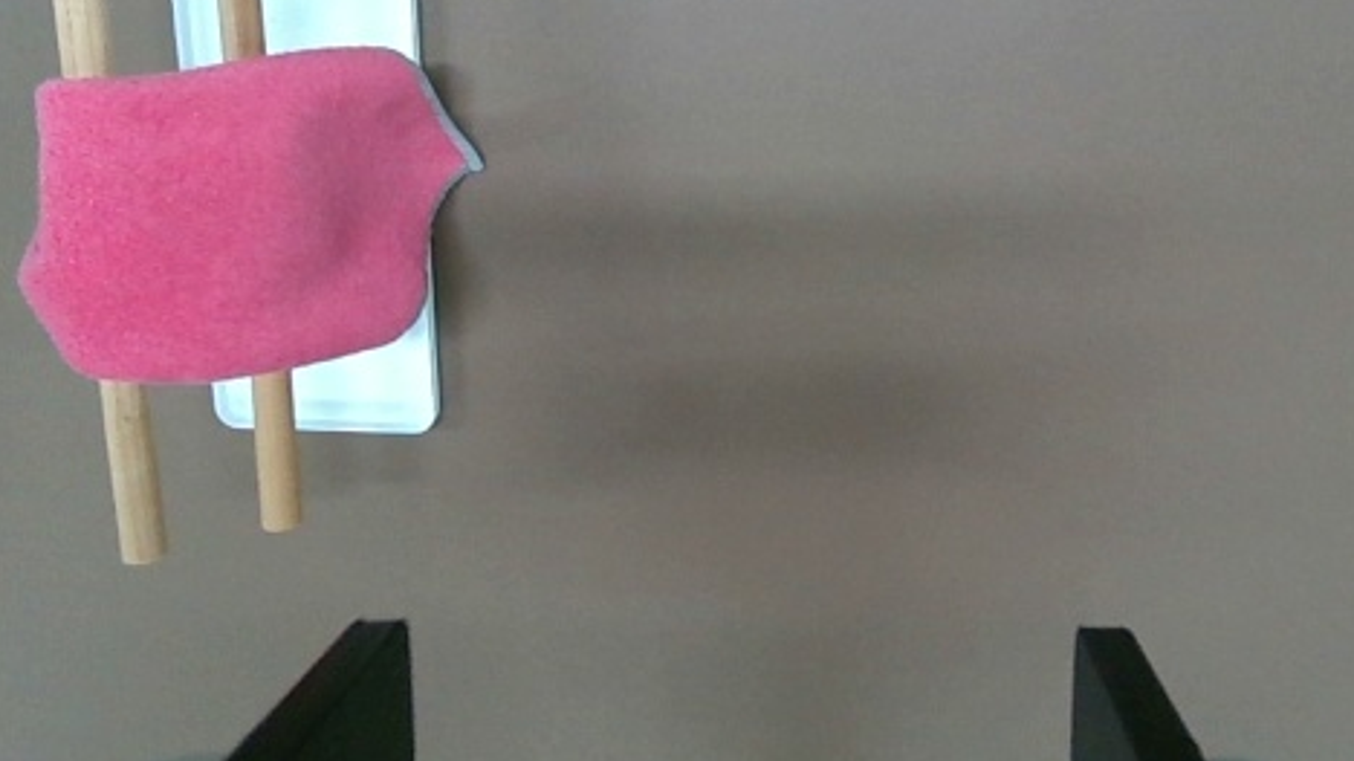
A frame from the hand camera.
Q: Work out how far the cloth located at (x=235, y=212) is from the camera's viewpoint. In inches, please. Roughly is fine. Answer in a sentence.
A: Looking through the camera, the cloth located at (x=235, y=212) is about 16 inches away.
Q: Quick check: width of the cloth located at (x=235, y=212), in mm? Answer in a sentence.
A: In reality, the cloth located at (x=235, y=212) is 151 millimetres wide.
